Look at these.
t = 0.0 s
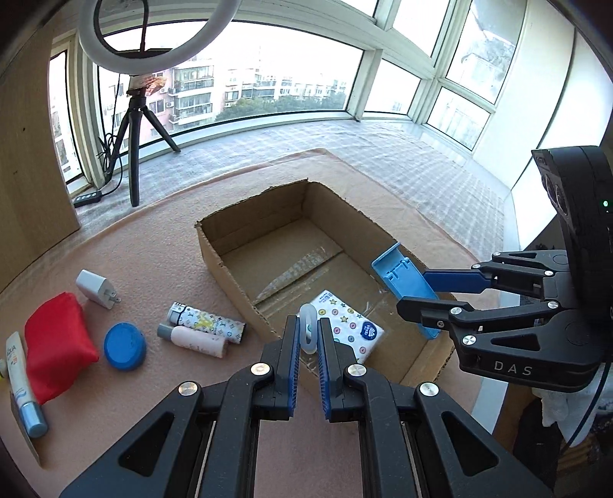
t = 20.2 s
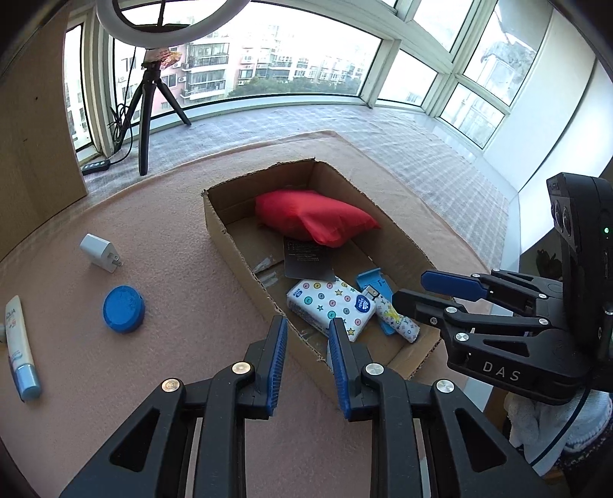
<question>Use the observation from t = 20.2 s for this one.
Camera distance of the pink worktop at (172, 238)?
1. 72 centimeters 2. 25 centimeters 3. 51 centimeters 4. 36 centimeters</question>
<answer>2</answer>
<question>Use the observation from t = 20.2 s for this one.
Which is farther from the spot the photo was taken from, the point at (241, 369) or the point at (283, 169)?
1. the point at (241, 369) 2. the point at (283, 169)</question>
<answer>2</answer>
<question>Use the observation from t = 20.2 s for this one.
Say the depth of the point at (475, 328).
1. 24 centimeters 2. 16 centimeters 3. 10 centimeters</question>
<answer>3</answer>
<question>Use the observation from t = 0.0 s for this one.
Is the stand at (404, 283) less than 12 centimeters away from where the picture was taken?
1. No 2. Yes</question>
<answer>1</answer>
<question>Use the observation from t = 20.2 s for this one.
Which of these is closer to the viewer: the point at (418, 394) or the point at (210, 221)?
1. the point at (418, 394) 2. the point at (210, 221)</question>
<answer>1</answer>
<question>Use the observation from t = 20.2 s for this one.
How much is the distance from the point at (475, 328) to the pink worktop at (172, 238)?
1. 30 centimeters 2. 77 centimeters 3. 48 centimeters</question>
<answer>1</answer>
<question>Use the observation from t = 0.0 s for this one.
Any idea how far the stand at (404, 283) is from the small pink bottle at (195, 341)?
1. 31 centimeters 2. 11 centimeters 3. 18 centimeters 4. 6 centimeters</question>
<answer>3</answer>
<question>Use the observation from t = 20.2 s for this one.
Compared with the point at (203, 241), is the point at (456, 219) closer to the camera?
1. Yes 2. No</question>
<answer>2</answer>
